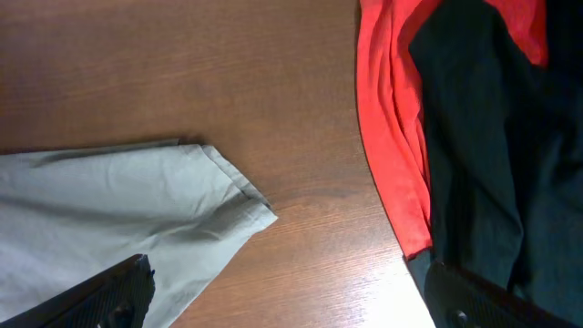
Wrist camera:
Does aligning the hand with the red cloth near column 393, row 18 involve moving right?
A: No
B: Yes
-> B
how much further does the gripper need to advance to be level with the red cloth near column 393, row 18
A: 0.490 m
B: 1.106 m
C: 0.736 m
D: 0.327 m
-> D
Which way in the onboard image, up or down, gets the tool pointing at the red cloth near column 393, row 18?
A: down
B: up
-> B
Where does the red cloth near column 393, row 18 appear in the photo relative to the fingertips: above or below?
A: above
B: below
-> A
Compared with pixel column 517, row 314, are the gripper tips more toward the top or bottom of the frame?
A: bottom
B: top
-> B
